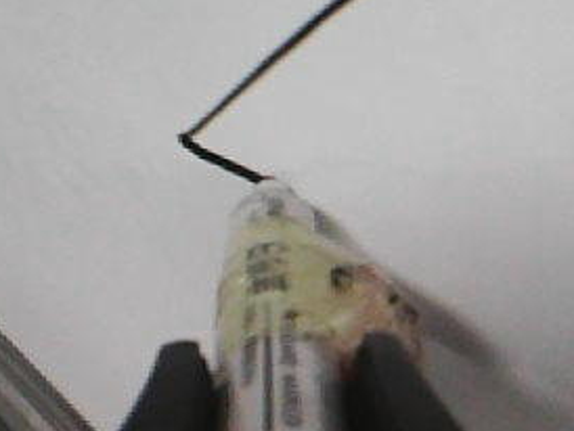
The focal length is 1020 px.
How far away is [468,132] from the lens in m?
0.170

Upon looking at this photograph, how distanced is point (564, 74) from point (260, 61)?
0.065 metres

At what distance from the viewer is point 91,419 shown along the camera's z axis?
0.261 metres

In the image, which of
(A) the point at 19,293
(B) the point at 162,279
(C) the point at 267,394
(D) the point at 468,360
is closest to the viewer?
(C) the point at 267,394

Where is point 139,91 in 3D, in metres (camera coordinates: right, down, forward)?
(-0.033, -0.028, 0.225)

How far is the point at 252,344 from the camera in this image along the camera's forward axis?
112 millimetres

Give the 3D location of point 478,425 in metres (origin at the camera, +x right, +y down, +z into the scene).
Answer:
(0.033, 0.036, 0.181)

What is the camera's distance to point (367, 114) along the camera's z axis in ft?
0.602

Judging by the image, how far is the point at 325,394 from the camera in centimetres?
10.3

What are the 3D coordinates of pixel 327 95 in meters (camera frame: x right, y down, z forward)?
(0.008, -0.022, 0.189)

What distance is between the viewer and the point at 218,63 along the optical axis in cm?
20.7

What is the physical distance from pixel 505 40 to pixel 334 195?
0.155 feet

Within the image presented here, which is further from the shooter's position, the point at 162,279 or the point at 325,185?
the point at 162,279

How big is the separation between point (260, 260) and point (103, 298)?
122 millimetres

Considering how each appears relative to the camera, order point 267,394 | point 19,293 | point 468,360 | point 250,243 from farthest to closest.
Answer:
point 19,293
point 468,360
point 250,243
point 267,394

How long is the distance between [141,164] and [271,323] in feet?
0.397

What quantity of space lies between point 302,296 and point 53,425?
0.541 feet

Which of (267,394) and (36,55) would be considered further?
(36,55)

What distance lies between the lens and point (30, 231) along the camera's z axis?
26.5cm

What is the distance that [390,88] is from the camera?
0.179 meters

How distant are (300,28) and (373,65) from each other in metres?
0.018

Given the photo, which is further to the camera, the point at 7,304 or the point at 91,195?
the point at 7,304

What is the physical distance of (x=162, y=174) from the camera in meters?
0.226
